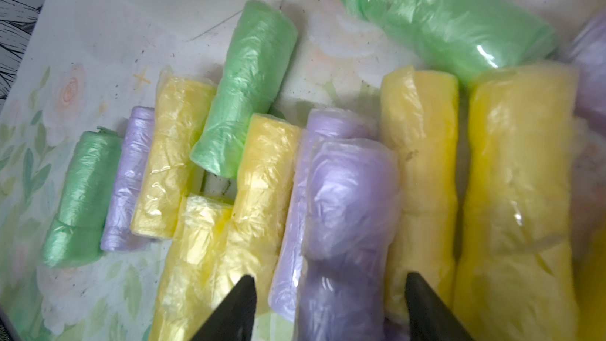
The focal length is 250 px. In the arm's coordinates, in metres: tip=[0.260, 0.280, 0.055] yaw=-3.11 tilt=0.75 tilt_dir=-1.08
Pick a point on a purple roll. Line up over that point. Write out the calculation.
Purple roll: at (349, 202)
Where the gripper would land: (331, 284)
Error right in the picture: about 0.009 m
Error up in the picture: about 0.029 m
Picture right, in the arm's axes = (cos(yaw), sin(yaw)) = (cos(-3.11), sin(-3.11)) = (-1.000, -0.032)
Picture up, in the arm's axes = (-sin(yaw), cos(yaw)) = (0.032, -1.000)
Move = error right * picture right + error up * picture up = 0.009 * (-1.000, -0.032) + 0.029 * (0.032, -1.000) = (-0.008, -0.029) m
New position = tip + move = (0.260, 0.280) + (-0.008, -0.029) = (0.252, 0.251) m
Length of the move = sqrt((-0.008)^2 + (-0.029)^2) = 0.030 m
Lined up already (within 0.02 m)? 0.030 >= 0.02, so no
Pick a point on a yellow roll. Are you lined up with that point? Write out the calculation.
Yellow roll: at (419, 157)
Where the gripper would land: (331, 284)
Error right in the picture: about 0.033 m
Error up in the picture: about 0.046 m
Picture right, in the arm's axes = (cos(yaw), sin(yaw)) = (cos(-3.11), sin(-3.11)) = (-1.000, -0.032)
Picture up, in the arm's axes = (-sin(yaw), cos(yaw)) = (0.032, -1.000)
Move = error right * picture right + error up * picture up = 0.033 * (-1.000, -0.032) + 0.046 * (0.032, -1.000) = (-0.032, -0.047) m
New position = tip + move = (0.260, 0.280) + (-0.032, -0.047) = (0.228, 0.233) m
Length of the move = sqrt((-0.032)^2 + (-0.047)^2) = 0.057 m
Lined up (within 0.02 m)? 0.057 >= 0.02, so no
